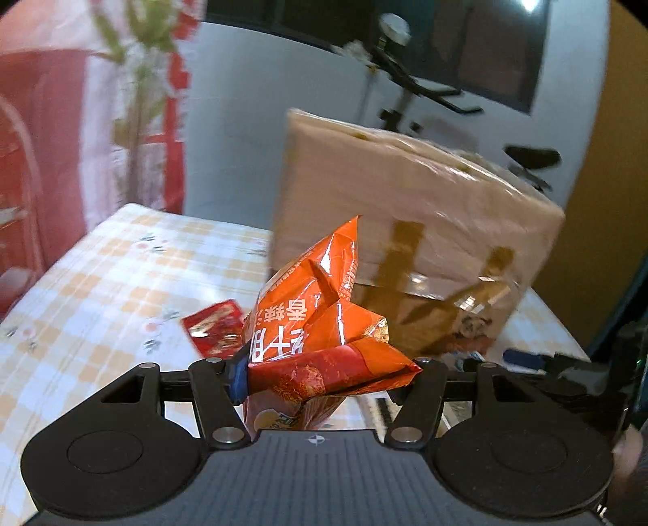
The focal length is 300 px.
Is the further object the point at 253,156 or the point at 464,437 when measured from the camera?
the point at 253,156

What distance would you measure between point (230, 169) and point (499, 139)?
123.5cm

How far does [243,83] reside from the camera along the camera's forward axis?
39.47 inches

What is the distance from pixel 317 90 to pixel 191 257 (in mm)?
1244

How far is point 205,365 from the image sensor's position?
0.095m

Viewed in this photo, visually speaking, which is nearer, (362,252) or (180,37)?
(362,252)

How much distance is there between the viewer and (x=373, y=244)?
25.3 centimetres

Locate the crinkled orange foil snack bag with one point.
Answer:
(320, 324)

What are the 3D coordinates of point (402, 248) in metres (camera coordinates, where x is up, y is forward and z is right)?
(0.022, 0.255, 0.076)

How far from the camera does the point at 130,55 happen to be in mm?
366

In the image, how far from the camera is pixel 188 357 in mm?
271

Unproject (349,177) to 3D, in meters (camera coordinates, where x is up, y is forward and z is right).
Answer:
(0.073, 0.221, 0.026)

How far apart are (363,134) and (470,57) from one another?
162.1cm

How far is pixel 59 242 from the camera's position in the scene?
36.1 centimetres

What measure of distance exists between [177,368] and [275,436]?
9.33 inches

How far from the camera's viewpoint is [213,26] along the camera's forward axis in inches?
29.98

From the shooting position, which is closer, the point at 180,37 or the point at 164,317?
the point at 164,317

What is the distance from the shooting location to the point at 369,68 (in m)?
1.416
